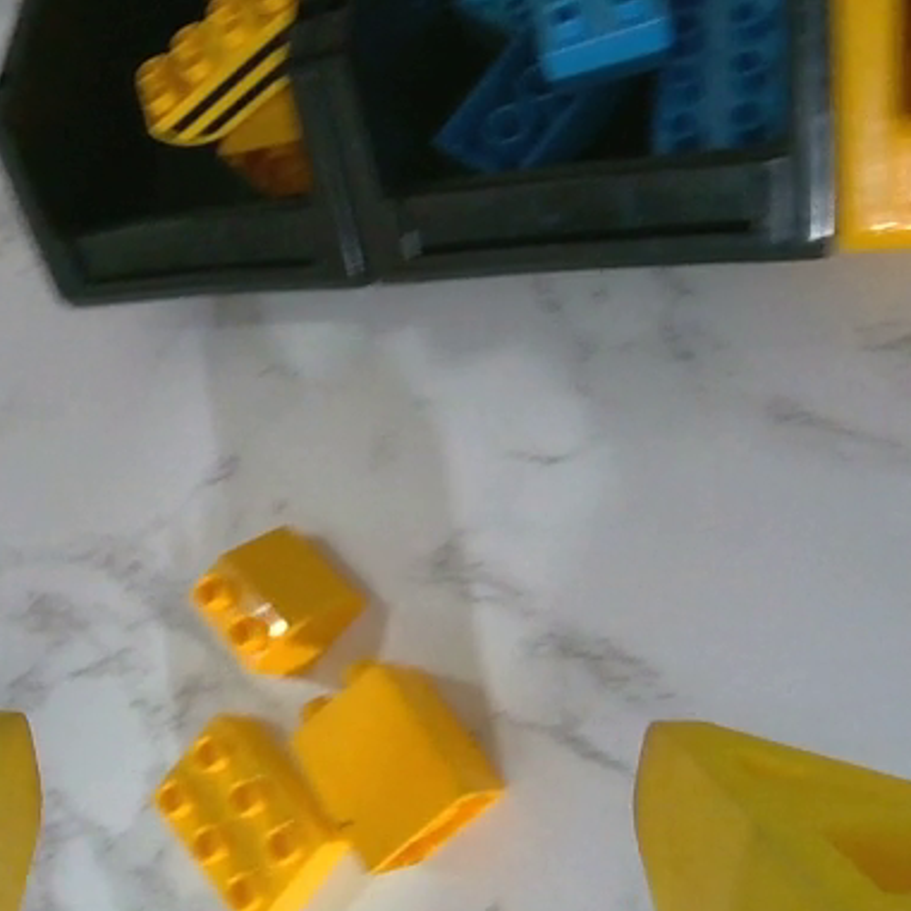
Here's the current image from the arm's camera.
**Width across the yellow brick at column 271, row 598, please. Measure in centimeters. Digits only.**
3.8

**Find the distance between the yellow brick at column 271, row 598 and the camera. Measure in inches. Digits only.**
10.1

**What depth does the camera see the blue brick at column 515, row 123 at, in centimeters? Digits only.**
27.6

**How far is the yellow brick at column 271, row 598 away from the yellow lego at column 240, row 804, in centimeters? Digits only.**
5.4

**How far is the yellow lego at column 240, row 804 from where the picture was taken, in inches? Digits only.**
9.8

